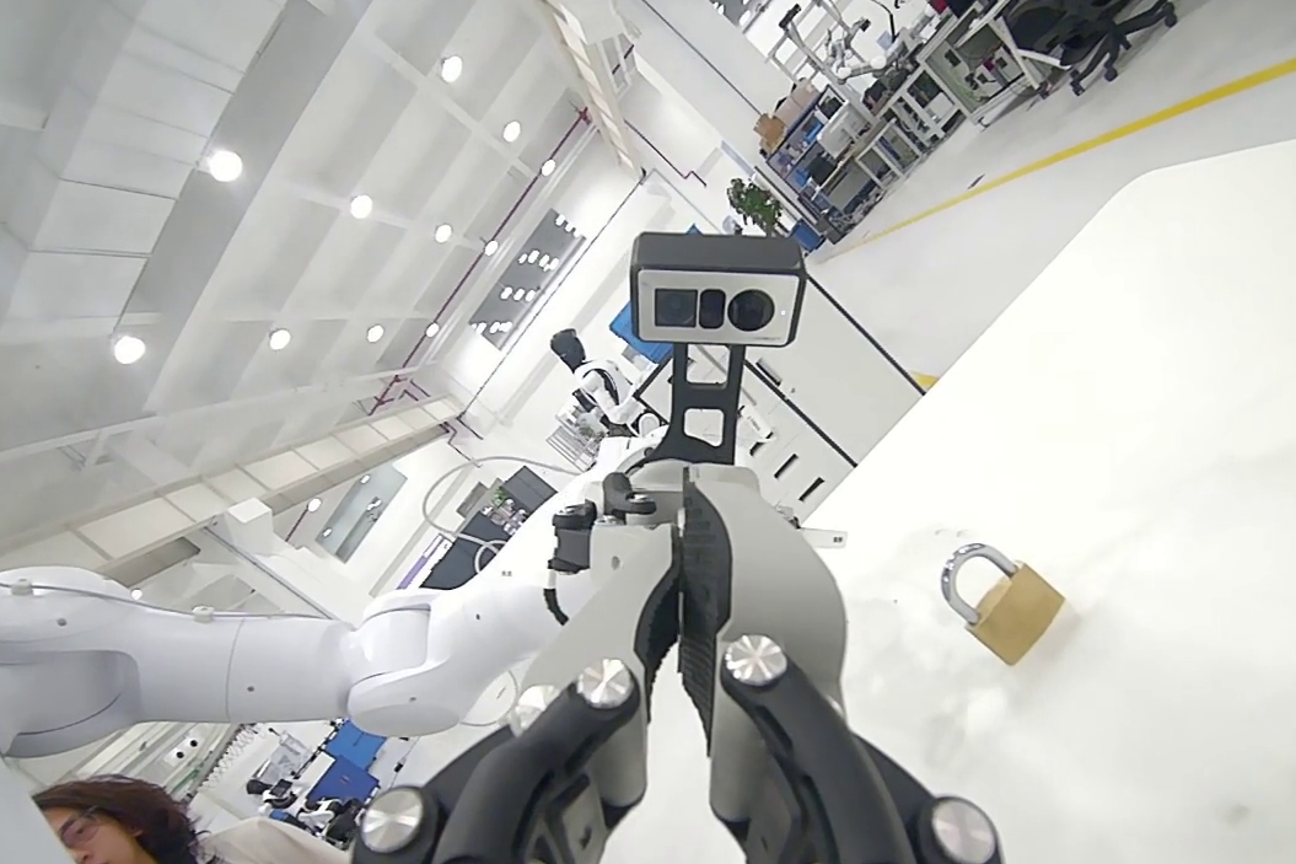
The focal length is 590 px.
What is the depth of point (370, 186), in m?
4.163
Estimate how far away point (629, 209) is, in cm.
559.8
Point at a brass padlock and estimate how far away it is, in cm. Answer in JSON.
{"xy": [1017, 606], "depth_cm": 28.7}
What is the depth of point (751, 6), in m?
5.119
